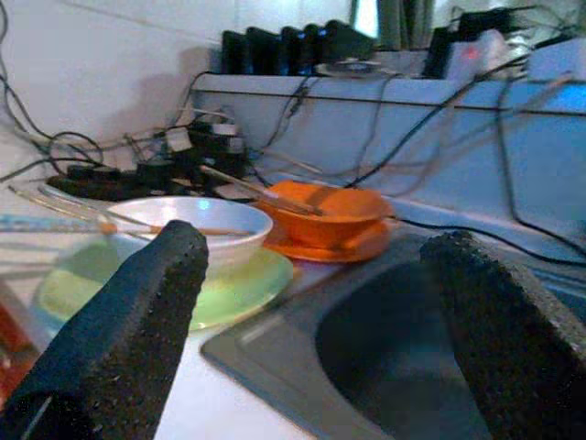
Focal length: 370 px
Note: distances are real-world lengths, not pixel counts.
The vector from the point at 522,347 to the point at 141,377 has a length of 2.7 inches.
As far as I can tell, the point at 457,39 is 23.3 inches from the camera.
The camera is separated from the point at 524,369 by 2.6 inches.
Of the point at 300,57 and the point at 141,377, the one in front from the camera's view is the point at 141,377.
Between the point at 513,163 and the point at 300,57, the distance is 19.2 inches.
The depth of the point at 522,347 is 2.6 inches.
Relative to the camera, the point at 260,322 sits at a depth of 12.5 inches.
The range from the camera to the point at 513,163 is 20.0 inches.
